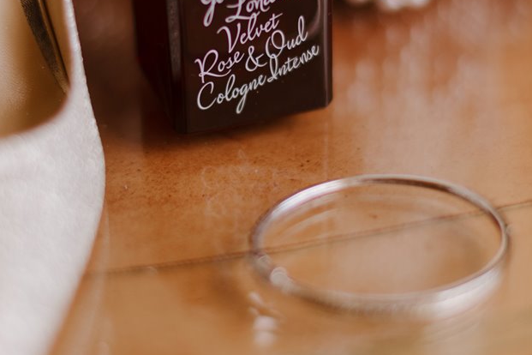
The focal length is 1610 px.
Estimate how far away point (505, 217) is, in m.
0.428
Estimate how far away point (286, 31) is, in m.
0.449
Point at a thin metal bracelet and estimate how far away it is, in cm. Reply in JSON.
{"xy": [383, 302], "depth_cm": 39.4}
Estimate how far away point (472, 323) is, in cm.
39.7
